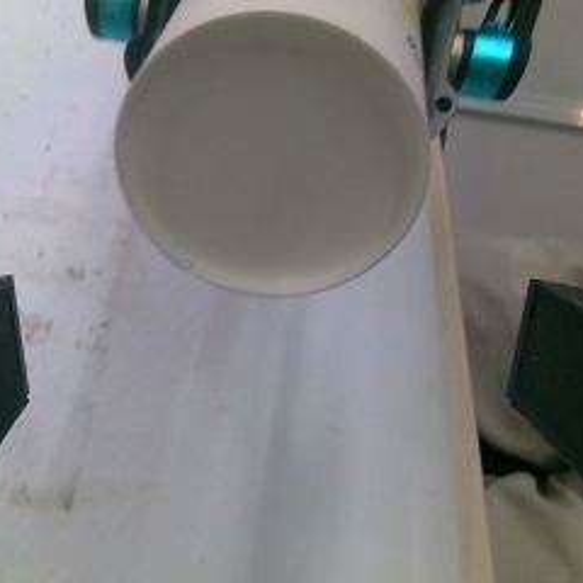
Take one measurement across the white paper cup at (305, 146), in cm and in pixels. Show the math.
Actual size ≈ 5.3 cm
Opposite edges: (117, 146), (426, 146)
Apparent size = 426 − 117 = 309 px
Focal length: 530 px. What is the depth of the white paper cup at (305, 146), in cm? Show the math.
Distance from the camera = focal length × actual size / apparent size = 530 × 5.3 / 309 = 9.1 cm
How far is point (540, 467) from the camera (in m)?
0.382
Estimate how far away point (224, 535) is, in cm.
18.6
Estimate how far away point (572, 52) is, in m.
1.269
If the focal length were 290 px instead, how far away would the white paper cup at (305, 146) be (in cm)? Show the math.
Distance from the camera = focal length × actual size / apparent size = 290 × 5.3 / 309 = 5.0 cm
